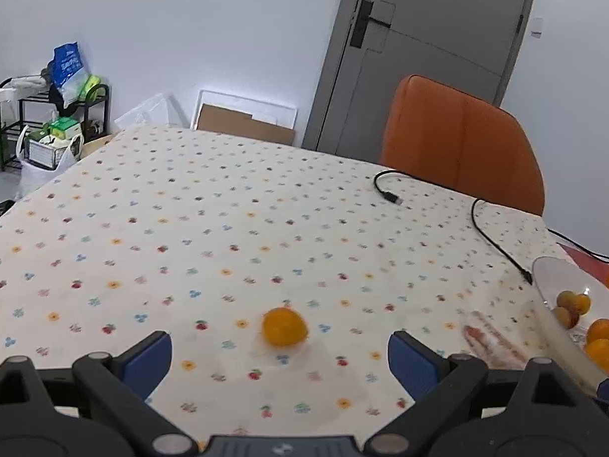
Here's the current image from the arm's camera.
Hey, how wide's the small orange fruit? Roughly 1.1 inches.
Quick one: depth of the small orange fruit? Roughly 8.5 inches.
